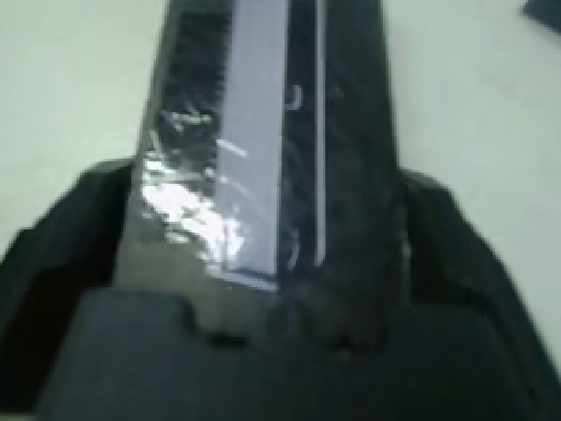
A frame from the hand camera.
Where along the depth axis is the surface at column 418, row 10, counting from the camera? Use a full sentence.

The camera sees the surface at column 418, row 10 at a depth of 18.0 cm.

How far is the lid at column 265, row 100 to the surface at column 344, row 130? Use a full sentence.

The direct distance between the lid at column 265, row 100 and the surface at column 344, row 130 works out to 1.8 cm.

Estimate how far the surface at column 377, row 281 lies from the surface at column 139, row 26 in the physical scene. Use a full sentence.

A string stretched from the surface at column 139, row 26 to the surface at column 377, row 281 would measure 13.2 cm.

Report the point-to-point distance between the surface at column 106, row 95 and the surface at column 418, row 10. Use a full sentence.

The 3D distance between the surface at column 106, row 95 and the surface at column 418, row 10 comes to 12.0 cm.

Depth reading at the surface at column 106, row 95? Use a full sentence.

The surface at column 106, row 95 appears at a camera distance of 15.1 cm.

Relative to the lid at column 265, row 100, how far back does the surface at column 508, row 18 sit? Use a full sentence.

The surface at column 508, row 18 is farther from the camera than the lid at column 265, row 100 by 8.3 cm.

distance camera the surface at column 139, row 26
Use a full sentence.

Looking through the camera, the surface at column 139, row 26 is about 16.5 cm away.

